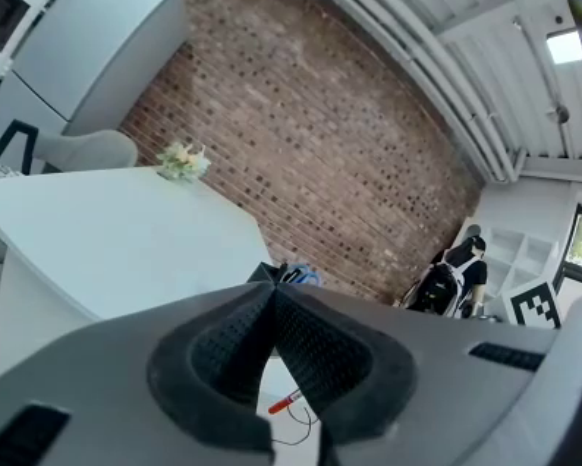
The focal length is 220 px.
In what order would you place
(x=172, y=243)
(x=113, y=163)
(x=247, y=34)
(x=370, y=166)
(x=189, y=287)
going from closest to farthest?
(x=189, y=287), (x=172, y=243), (x=113, y=163), (x=247, y=34), (x=370, y=166)

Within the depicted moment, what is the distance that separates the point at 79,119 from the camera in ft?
2.15

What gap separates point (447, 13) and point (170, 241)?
242.9 cm

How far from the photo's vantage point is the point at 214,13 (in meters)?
1.00

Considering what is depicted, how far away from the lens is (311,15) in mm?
1186

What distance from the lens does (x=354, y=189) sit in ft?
5.83

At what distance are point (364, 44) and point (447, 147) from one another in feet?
4.56

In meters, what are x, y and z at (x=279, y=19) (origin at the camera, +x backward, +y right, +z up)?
(-1.139, -0.055, 1.549)

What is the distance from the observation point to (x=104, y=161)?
0.66 meters

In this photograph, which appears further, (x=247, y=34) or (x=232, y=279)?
(x=247, y=34)

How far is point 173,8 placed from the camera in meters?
0.61

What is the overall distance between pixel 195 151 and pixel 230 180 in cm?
31.8

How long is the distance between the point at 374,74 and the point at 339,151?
0.78 metres

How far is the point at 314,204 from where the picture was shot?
1709 mm

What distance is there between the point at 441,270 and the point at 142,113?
2.32 meters

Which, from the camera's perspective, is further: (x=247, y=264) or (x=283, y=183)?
(x=283, y=183)

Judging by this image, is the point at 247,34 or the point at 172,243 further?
the point at 247,34

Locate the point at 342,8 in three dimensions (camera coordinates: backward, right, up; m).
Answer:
(-1.220, 0.492, 1.823)

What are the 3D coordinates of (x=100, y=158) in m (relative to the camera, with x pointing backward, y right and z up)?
(-0.651, -0.748, 0.249)

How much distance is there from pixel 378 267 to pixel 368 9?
2.27 metres

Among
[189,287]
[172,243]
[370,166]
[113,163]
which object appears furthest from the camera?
[370,166]

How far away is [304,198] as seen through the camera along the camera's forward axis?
166.8 cm

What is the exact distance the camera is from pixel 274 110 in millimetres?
1381
